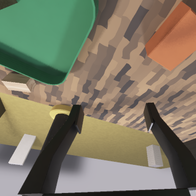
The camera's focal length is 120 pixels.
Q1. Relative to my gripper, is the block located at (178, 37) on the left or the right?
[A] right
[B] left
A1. A

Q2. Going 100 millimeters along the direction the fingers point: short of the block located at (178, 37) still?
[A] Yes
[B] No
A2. B

